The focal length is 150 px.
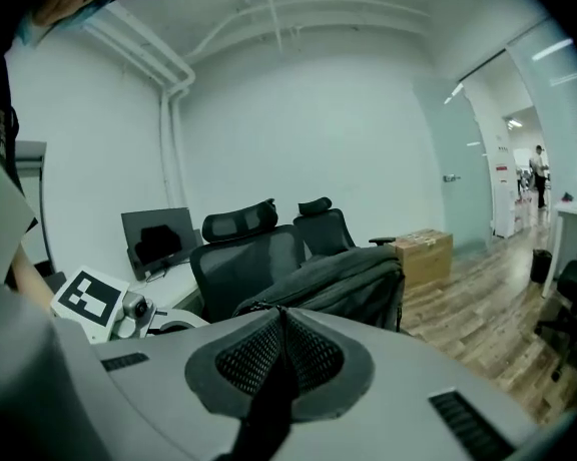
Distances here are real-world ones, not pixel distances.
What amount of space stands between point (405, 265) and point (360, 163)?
3.759 feet

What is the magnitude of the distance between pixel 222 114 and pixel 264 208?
1.630 m

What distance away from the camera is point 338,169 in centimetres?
153.8

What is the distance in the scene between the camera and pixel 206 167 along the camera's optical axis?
5.097ft

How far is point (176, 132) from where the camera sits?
1.394 m

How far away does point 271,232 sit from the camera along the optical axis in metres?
0.727

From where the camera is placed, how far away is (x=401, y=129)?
1.387m

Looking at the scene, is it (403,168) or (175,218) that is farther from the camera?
(403,168)

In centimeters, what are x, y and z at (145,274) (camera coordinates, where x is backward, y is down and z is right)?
(-80.6, 30.8, -101.7)

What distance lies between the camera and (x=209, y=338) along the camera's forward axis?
59 mm

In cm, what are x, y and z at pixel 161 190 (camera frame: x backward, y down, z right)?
(-121.7, -40.5, -126.1)

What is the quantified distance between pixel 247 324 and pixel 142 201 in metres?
1.577

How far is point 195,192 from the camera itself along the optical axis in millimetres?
1582

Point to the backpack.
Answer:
(346, 282)

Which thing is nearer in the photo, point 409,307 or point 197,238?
point 409,307

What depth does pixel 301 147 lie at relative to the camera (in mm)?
1525

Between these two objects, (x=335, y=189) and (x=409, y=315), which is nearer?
(x=409, y=315)

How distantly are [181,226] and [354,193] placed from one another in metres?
1.721
